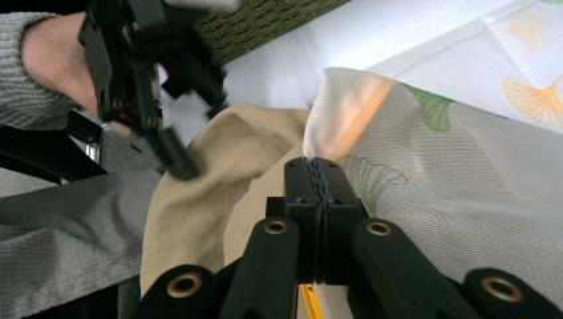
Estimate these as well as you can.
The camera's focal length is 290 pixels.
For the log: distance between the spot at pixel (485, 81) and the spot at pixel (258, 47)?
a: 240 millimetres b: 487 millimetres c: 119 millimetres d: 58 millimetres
a
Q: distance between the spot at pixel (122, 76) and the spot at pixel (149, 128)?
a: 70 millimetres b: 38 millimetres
b
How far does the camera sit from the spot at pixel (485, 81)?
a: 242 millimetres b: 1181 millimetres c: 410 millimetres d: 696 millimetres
a
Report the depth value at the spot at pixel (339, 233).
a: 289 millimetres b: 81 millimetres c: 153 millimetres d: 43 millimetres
b
